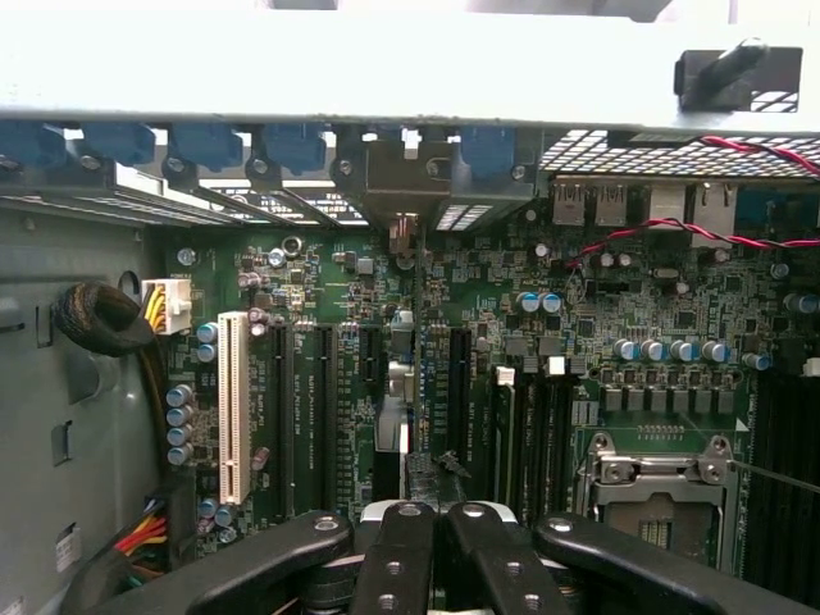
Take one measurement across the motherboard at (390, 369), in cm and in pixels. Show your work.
True span ≈ 27.3 cm
Endpoints: (169, 363), (756, 381)
Span in pixels = √((756 - 169)² + (381 - 363)²) = 587 px
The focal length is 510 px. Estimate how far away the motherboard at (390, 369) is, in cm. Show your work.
Depth = focal length · true span / span in pixels = 510 · 27.3 / 587 = 23.7 cm
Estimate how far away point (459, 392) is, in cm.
23.2
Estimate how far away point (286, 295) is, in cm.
23.1
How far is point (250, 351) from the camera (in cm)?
23.1
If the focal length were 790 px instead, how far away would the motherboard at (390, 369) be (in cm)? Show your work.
Depth = focal length · true span / span in pixels = 790 · 27.3 / 587 = 36.7 cm
